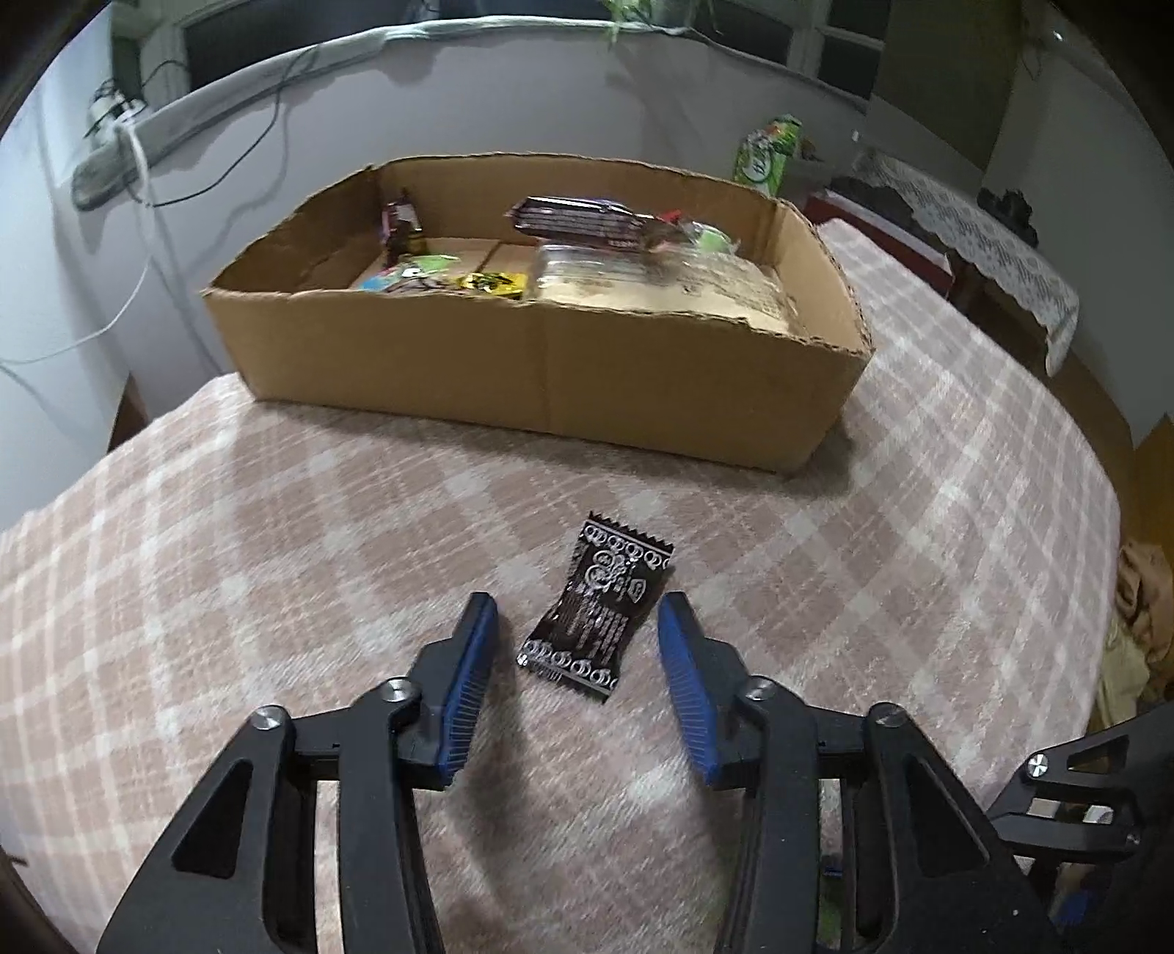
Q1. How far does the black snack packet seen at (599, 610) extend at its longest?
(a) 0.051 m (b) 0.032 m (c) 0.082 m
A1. a

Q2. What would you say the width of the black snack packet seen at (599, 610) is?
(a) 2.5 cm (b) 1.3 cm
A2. a

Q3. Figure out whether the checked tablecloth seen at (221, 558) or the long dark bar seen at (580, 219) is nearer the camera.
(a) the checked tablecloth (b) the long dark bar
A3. a

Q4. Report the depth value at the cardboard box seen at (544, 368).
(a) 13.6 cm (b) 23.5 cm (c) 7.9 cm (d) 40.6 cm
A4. a

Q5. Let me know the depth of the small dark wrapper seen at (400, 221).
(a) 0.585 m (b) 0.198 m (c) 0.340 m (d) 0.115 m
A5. b

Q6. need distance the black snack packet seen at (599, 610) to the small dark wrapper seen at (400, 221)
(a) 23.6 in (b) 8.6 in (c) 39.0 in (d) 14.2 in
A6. b

